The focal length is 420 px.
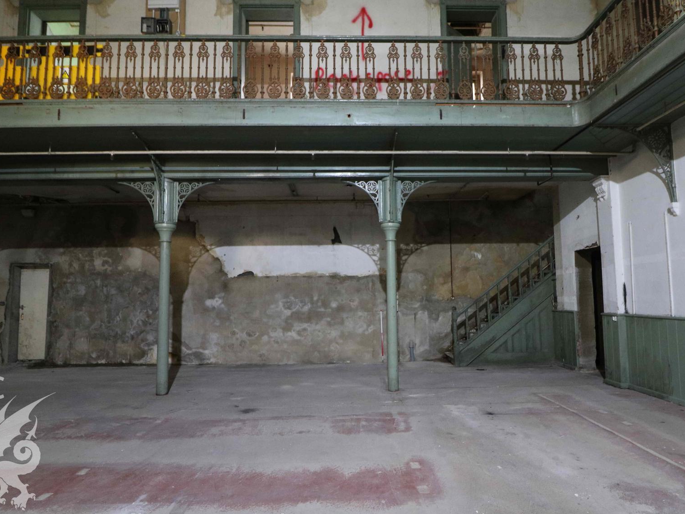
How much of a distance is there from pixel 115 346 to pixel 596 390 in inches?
379

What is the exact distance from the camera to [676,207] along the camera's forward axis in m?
5.15

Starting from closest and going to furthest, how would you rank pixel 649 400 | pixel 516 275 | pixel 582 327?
1. pixel 649 400
2. pixel 582 327
3. pixel 516 275

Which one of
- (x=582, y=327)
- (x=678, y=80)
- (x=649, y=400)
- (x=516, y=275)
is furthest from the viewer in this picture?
(x=516, y=275)

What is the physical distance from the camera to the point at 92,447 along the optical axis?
436 centimetres

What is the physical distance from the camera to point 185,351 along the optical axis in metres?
9.55

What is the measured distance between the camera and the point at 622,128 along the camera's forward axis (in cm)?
547

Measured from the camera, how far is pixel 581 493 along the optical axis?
307 cm

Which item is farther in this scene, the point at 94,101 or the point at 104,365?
the point at 104,365

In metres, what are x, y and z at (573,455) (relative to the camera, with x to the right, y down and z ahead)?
(2.14, 1.84, 3.76)

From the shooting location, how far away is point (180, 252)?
32.0 feet

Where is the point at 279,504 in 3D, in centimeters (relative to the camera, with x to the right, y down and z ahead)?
(-46, 183, 307)

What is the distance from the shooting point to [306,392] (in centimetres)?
651

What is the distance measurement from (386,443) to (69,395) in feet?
17.4

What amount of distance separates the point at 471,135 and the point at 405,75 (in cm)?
132

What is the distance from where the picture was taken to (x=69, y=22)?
28.3ft

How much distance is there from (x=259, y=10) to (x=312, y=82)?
6.72ft

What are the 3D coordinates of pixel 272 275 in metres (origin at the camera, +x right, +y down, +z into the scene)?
(-1.61, 0.43, 9.68)

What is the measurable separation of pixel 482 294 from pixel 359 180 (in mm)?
4062

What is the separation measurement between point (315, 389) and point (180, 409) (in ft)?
6.68

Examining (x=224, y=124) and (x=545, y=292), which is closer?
(x=224, y=124)

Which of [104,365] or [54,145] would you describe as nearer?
[54,145]

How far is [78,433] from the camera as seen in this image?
4.77m
